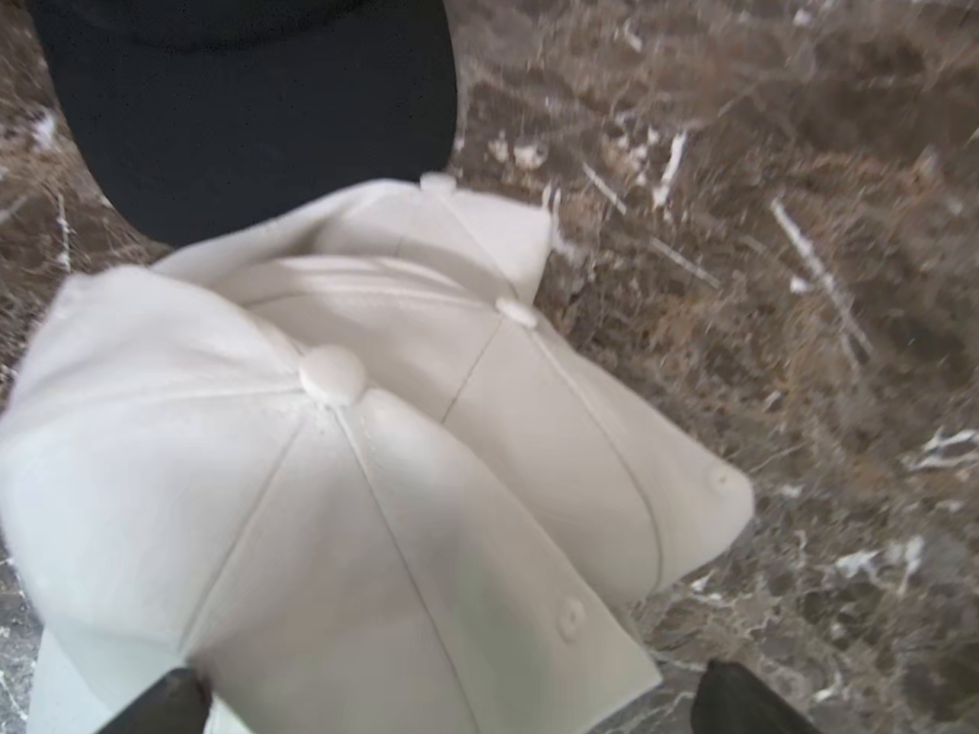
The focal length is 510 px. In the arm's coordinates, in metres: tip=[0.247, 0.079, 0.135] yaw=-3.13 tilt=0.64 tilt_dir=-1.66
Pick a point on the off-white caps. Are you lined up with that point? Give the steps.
Off-white caps: at (329, 454)
Going straight down, the gripper lands at: (435, 580)
Gap right in the image ≈ -0.027 m
Gap up in the image ≈ 0.041 m
Image right, in the arm's axes = (cos(yaw), sin(yaw)) = (cos(-3.13), sin(-3.13)) = (-1.000, -0.012)
Image up, in the arm's axes = (-sin(yaw), cos(yaw)) = (0.012, -1.000)
Move = gap right · image right + gap up · image up = -0.027 · (-1.000, -0.012) + 0.041 · (0.012, -1.000) = (0.027, -0.041) m
Target = tip + move = (0.247, 0.079) + (0.027, -0.041) = (0.274, 0.038) m
Distance to move = √(0.027² + (-0.041)²) = 0.049 m
Lined up (within 0.02 m)? 0.049 ≥ 0.02, so no
